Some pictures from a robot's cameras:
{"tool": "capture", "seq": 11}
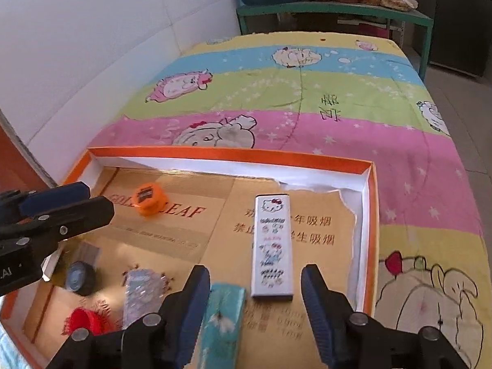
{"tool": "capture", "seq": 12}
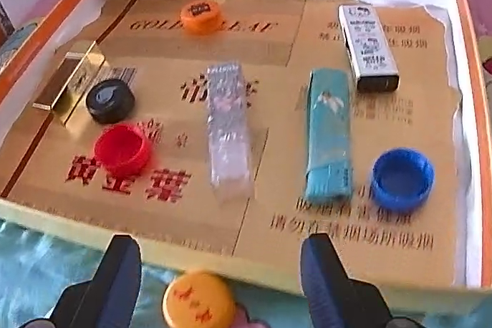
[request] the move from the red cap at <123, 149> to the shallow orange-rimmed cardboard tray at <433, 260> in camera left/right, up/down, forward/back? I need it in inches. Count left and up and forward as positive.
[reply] [-6.0, -1.9, -2.8]
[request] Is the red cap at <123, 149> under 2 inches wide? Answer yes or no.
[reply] yes
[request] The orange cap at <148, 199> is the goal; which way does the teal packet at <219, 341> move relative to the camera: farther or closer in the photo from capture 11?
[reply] farther
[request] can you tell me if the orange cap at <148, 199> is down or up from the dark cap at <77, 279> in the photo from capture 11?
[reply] up
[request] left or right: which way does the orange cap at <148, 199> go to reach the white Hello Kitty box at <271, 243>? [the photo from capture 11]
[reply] right
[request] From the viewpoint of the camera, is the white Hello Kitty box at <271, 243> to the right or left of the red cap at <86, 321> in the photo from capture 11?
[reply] right
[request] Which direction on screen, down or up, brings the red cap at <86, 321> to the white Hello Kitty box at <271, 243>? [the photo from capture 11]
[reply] up
